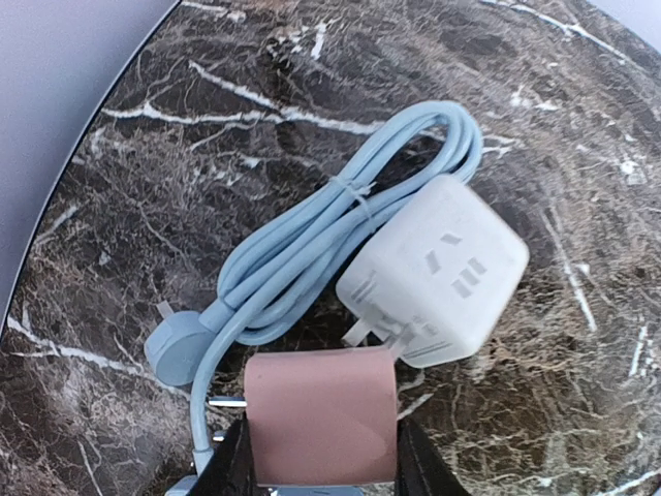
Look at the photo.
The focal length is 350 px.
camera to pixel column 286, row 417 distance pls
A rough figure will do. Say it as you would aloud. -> nine centimetres
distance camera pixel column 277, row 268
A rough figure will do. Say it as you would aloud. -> sixteen centimetres
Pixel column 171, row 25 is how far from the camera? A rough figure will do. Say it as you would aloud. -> twenty-three centimetres
